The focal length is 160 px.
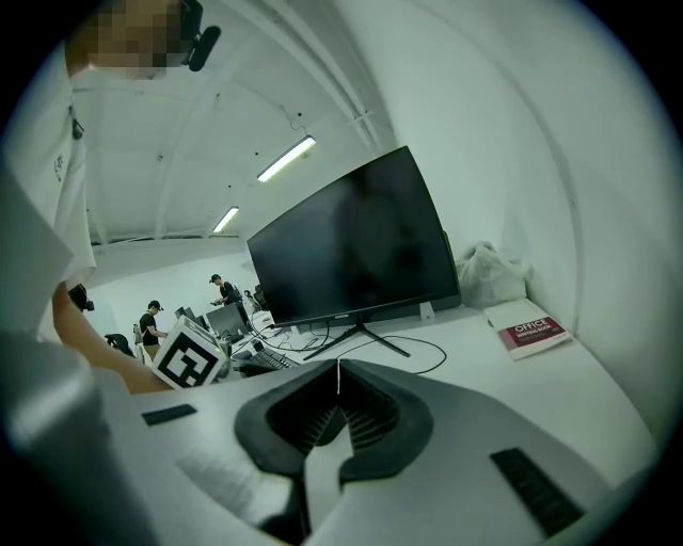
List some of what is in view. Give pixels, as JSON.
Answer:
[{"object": "red-and-white book", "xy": [530, 330]}]

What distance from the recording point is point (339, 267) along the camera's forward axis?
0.42 m

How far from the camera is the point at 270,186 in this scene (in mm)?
3076

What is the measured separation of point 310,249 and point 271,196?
3.82 m

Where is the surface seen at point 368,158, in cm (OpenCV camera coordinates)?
(48.1, -211.3, 248.4)

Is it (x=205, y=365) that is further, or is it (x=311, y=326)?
(x=311, y=326)

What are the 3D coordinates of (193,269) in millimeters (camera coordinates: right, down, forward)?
(-3742, -188, 3240)

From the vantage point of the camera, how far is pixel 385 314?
51.9 cm

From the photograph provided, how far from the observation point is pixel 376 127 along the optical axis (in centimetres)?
189.1

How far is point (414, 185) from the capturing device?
0.31 m

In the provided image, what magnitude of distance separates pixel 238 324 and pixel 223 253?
407.3cm

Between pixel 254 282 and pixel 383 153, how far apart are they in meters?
4.49

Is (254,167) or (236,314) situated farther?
(254,167)

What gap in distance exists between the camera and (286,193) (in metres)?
3.28

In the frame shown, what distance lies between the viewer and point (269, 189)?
124.46 inches

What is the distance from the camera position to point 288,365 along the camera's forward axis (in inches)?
17.08

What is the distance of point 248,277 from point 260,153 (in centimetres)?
324.8

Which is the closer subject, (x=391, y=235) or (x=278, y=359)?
(x=391, y=235)
